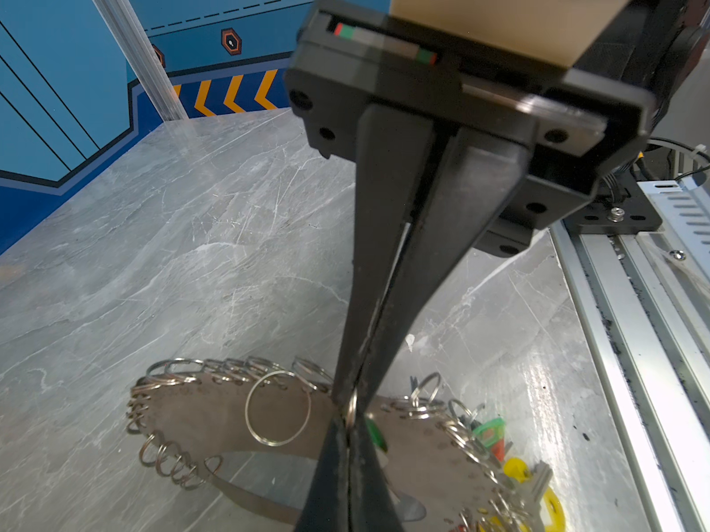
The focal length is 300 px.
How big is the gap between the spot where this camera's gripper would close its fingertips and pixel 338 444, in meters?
0.017

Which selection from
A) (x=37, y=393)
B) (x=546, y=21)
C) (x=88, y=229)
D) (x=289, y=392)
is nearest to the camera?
(x=546, y=21)

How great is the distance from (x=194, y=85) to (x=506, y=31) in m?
0.790

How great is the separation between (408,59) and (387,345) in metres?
0.074

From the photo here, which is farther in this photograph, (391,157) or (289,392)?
(289,392)

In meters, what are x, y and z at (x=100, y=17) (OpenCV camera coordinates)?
(-0.502, -0.457, 0.567)

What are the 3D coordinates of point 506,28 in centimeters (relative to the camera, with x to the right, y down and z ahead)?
(3.9, -5.7, 7.6)

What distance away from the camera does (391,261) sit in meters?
0.082

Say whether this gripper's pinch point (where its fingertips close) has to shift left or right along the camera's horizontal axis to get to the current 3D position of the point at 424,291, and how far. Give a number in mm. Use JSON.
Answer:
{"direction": "right", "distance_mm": 22}

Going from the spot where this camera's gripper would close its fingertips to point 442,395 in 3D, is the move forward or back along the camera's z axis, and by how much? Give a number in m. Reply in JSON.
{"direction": "forward", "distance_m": 0.111}

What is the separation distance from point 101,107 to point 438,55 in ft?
2.498

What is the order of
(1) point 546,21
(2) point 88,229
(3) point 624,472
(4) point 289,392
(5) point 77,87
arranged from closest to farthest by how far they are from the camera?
1. (1) point 546,21
2. (4) point 289,392
3. (3) point 624,472
4. (2) point 88,229
5. (5) point 77,87

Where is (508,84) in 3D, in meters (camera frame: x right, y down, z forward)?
(0.042, -0.047, 0.083)

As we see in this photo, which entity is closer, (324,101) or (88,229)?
(324,101)

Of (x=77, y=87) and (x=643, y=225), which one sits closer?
(x=643, y=225)

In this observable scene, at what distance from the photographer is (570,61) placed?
0.255ft

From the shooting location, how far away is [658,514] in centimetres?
15.7

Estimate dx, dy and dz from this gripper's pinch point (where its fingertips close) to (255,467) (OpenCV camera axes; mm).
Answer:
(-62, 73, 100)

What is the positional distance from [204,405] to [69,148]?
661 millimetres

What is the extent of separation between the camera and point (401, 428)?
0.343 feet

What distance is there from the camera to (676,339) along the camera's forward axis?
20.9cm

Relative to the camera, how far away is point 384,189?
0.261 ft

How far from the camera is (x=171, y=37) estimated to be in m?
0.606

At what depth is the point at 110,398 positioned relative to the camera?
24.2cm

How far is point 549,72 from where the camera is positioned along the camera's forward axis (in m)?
0.079

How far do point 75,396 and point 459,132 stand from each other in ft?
1.124

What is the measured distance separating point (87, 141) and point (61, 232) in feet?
0.766
